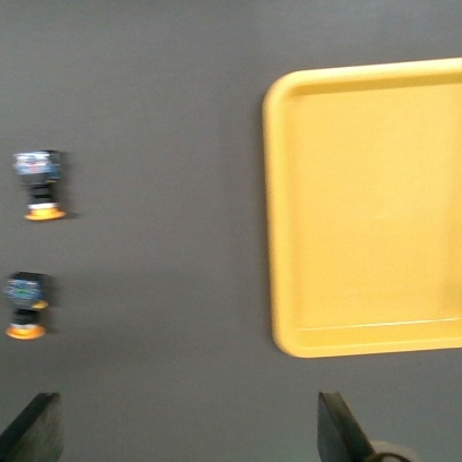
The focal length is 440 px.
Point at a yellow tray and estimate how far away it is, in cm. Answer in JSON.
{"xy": [390, 156], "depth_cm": 49.6}
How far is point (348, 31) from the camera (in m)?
0.461
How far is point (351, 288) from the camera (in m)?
0.541
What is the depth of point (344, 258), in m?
0.531
